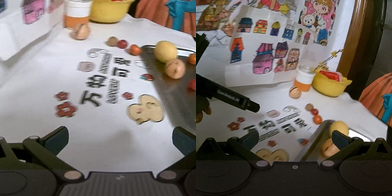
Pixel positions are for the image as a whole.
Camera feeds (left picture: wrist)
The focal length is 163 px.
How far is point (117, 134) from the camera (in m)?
0.212
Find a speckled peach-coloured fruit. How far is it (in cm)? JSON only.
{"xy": [175, 68], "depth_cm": 32.8}
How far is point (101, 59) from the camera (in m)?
0.361
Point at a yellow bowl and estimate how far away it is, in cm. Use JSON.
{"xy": [109, 10], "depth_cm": 50.6}
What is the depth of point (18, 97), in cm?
22.4
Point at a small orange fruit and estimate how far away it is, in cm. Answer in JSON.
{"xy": [193, 58], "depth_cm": 41.0}
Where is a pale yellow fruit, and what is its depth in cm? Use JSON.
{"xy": [165, 51], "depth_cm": 36.5}
